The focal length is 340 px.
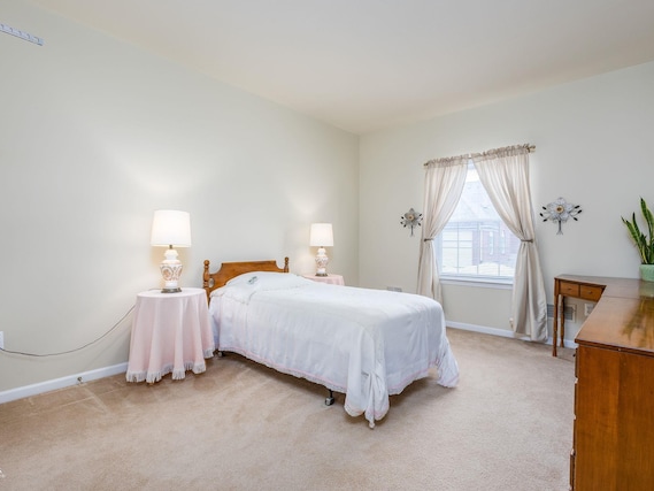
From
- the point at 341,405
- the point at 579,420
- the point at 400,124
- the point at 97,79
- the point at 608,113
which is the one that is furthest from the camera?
the point at 400,124

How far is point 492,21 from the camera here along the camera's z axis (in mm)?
2436

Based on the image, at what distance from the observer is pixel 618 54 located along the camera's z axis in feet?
9.38

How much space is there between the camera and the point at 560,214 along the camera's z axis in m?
3.44

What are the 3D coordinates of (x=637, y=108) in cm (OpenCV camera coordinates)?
(282, -124, 305)

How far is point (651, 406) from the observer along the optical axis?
0.95 metres

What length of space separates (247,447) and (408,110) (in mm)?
3850

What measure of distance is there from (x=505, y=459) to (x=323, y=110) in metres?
3.83

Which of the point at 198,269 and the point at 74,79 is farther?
the point at 198,269

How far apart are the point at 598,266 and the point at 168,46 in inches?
172

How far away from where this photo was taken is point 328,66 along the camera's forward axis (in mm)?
3125

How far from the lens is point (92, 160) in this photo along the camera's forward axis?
2645 millimetres

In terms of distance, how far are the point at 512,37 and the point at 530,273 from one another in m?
2.21

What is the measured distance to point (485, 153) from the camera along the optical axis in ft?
12.7

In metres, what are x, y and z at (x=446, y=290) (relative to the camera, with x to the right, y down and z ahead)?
(1.50, 0.56, 4.26)

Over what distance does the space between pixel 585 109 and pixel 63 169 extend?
458 centimetres

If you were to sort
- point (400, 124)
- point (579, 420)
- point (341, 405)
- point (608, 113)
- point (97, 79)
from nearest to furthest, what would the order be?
point (579, 420) → point (341, 405) → point (97, 79) → point (608, 113) → point (400, 124)

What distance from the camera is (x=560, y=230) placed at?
346 centimetres

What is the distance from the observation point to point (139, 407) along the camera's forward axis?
2190mm

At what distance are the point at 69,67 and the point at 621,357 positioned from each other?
3.55 m

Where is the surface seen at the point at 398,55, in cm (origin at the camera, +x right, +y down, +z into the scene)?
(62, -163, 292)

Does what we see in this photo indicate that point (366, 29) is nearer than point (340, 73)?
Yes
